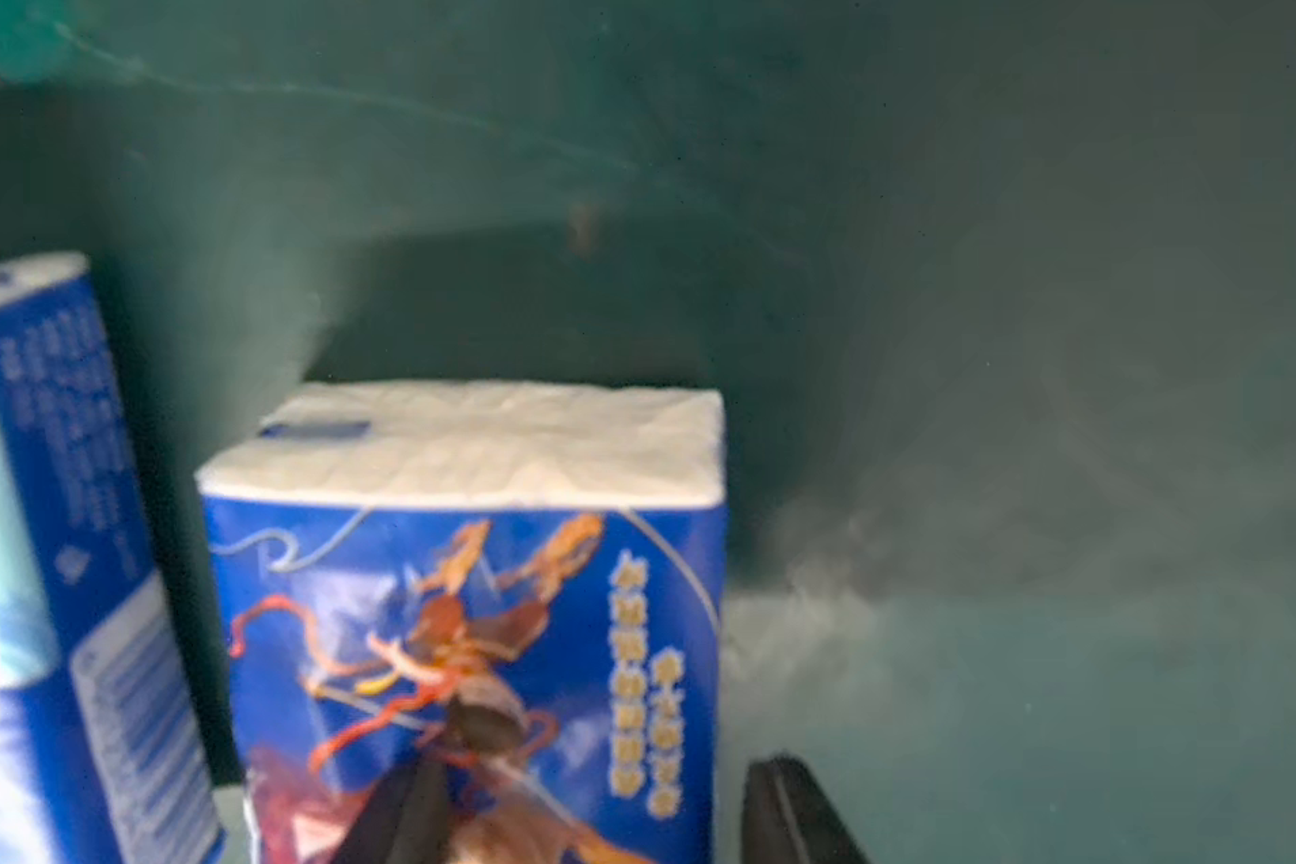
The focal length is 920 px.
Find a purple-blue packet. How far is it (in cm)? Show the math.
Position in the image: (482, 583)
Edges: (239, 749), (713, 765)
Apparent span = √((713 - 239)² + (765 - 749)²) = 474 px
Actual span ≈ 4.6 cm
Distance from the camera = focal length × actual span / apparent span = 920 × 4.6 / 474 = 8.9 cm
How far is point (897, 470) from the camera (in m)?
0.111
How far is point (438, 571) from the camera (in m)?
0.084
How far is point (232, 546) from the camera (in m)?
0.086
